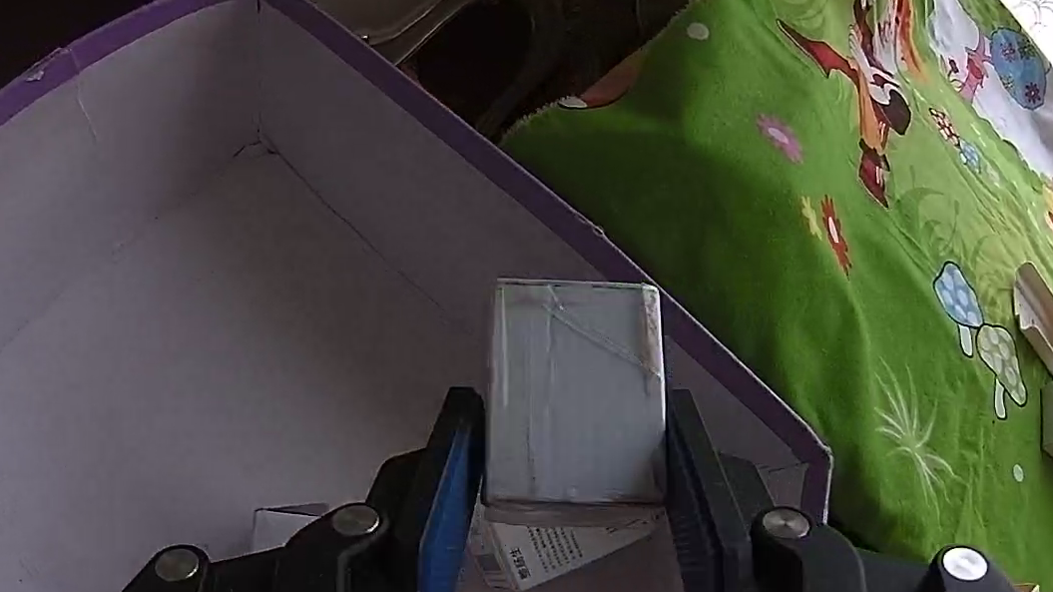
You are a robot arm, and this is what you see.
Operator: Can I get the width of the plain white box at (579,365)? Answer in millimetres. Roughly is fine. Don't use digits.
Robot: Thirty-one millimetres
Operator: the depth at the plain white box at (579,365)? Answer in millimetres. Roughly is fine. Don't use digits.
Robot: One hundred ten millimetres
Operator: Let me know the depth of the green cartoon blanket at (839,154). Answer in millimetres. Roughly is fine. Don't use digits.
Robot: Two hundred eighty-five millimetres
